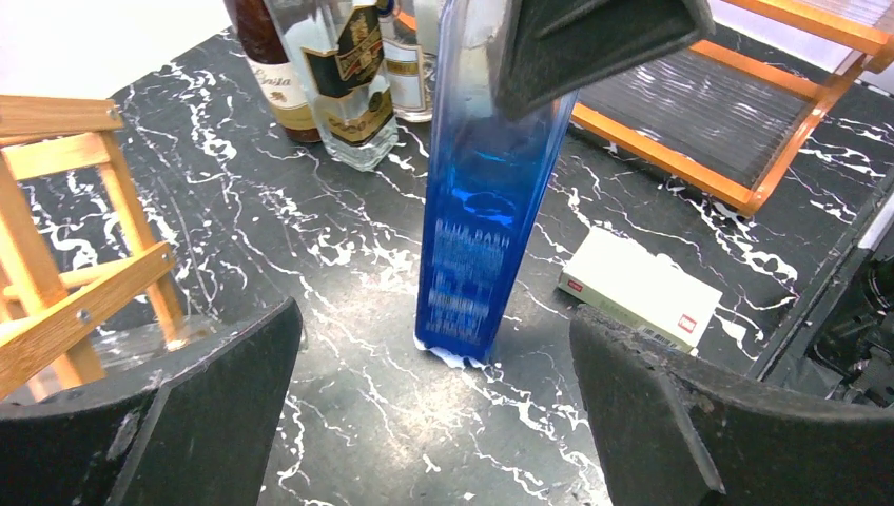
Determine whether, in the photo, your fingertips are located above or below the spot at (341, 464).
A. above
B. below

A

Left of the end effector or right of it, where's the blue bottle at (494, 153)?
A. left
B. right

B

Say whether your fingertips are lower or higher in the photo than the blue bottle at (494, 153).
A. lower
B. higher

A

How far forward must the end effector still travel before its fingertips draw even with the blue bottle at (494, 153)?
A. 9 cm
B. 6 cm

A

